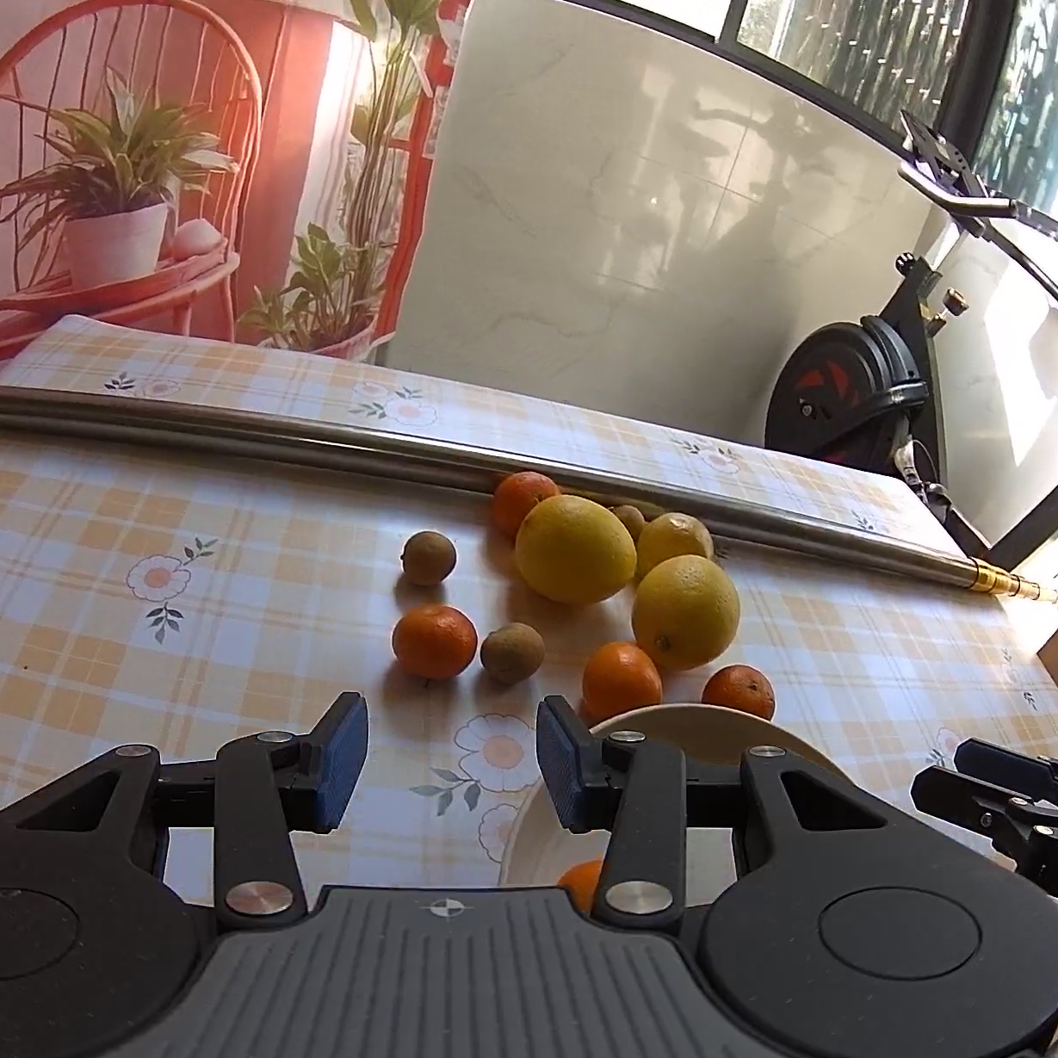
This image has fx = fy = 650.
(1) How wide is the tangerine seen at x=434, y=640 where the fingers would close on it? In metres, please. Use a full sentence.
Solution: Width-wise, the tangerine seen at x=434, y=640 comes in at 0.036 m.
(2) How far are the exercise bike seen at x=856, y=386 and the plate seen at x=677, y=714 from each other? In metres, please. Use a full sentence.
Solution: The exercise bike seen at x=856, y=386 and the plate seen at x=677, y=714 are 1.222 m apart.
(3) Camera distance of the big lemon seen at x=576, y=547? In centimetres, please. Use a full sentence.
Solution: In camera coordinates, the big lemon seen at x=576, y=547 has a depth of 30.7 cm.
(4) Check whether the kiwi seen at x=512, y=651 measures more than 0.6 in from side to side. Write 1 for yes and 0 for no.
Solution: 1
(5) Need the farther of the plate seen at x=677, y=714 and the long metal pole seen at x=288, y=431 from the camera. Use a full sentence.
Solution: Of the plate seen at x=677, y=714 and the long metal pole seen at x=288, y=431, the more distant from the viewpoint is the long metal pole.
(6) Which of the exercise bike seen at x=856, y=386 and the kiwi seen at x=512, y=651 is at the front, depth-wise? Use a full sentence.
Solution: The exercise bike seen at x=856, y=386 and the kiwi seen at x=512, y=651 differ in depth, and the closer of them is the kiwi.
